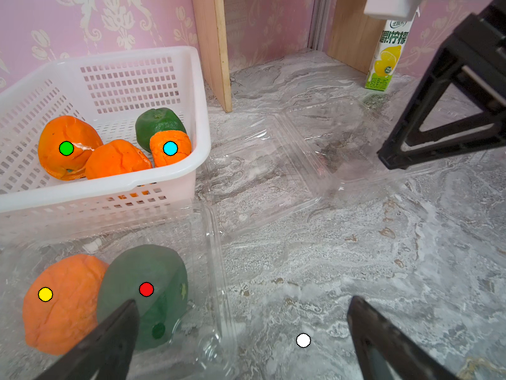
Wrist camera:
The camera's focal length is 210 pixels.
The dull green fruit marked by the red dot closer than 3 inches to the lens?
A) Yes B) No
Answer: B
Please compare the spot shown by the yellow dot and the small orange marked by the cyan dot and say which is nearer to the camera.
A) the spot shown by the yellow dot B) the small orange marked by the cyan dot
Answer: A
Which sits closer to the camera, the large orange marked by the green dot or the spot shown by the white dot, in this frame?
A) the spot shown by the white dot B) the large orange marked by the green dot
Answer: A
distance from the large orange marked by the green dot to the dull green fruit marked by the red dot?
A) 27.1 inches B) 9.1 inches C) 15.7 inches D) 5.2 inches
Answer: B
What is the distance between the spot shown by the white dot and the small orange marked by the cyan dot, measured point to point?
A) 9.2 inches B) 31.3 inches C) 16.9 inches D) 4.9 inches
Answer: A
